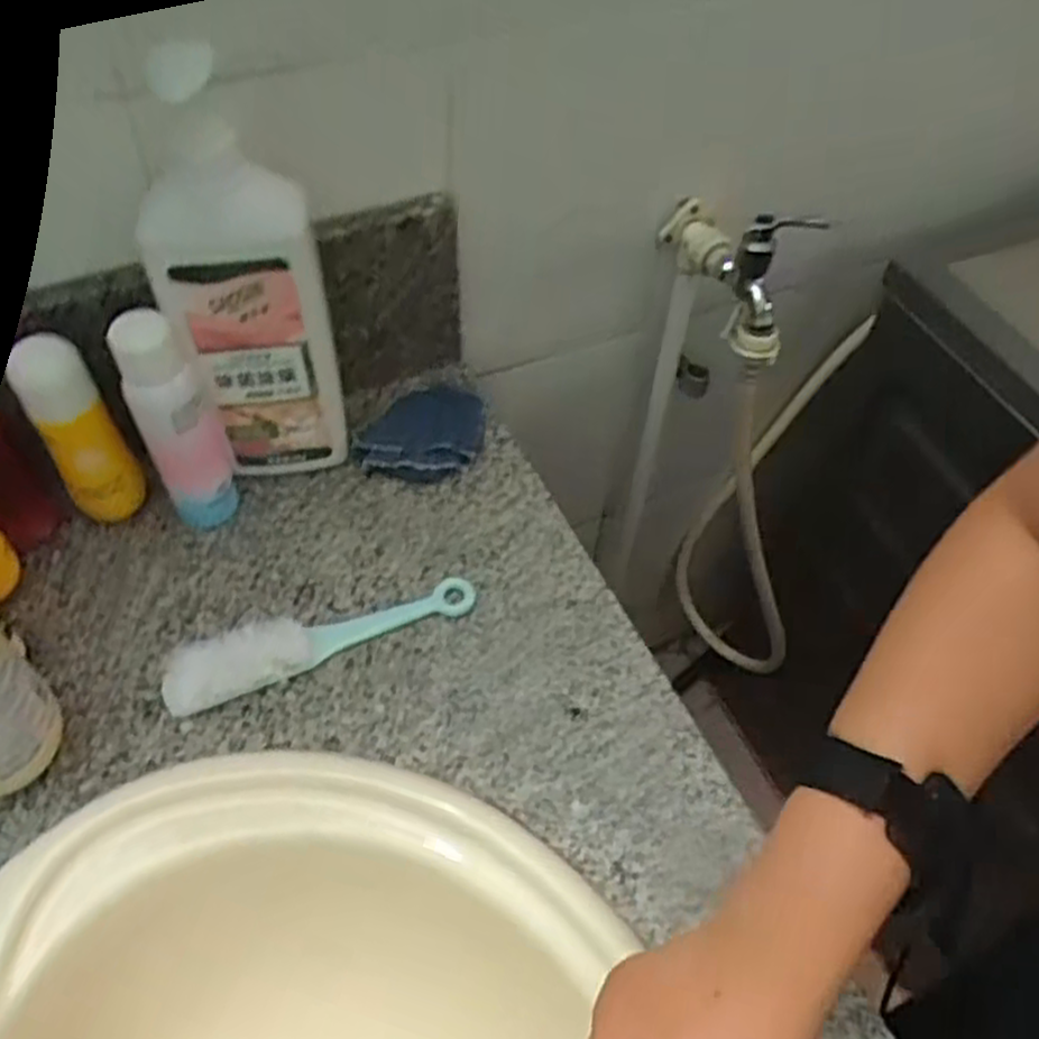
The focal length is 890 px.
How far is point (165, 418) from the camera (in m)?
0.572
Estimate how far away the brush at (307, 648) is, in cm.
58.8
